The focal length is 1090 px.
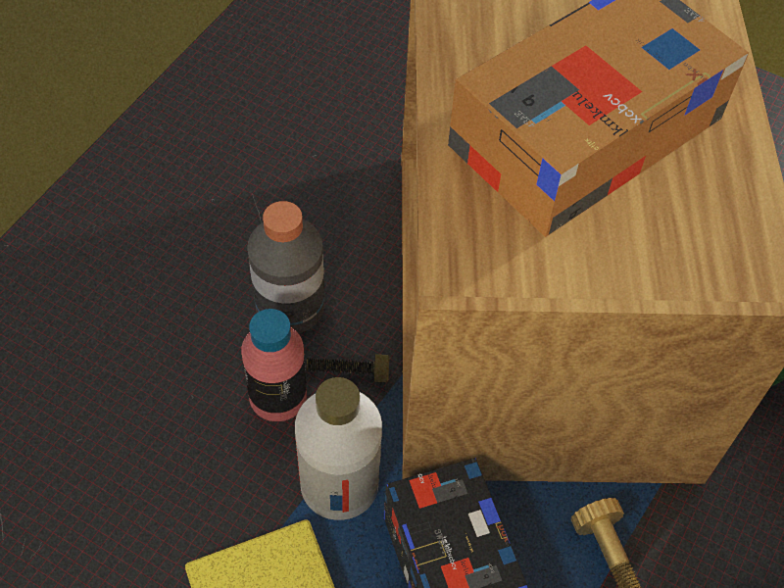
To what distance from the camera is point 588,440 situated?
0.801 metres

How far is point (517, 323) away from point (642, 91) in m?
0.161

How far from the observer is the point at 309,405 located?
76.7 cm

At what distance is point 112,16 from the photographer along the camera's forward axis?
89.30 inches

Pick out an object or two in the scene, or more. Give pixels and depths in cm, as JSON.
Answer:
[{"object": "box", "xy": [591, 103], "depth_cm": 66.0}, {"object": "bolt", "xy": [341, 366], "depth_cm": 89.8}]

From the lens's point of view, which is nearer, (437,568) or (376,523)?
(437,568)

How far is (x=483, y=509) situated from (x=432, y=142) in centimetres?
26.2

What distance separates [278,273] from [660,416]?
30.8 cm

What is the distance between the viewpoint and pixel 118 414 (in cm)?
88.5

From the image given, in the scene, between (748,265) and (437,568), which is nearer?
(748,265)

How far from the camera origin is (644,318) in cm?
65.9

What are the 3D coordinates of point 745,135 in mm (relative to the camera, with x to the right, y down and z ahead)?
(237, -106, 734)

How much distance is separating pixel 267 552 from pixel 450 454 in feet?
0.501

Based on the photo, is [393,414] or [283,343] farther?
[393,414]

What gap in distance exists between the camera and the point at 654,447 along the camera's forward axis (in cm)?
81.1

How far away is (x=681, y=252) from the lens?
2.230ft

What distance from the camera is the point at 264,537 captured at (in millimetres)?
796

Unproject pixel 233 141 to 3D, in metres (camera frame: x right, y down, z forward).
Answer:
(-0.151, -0.146, 1.045)
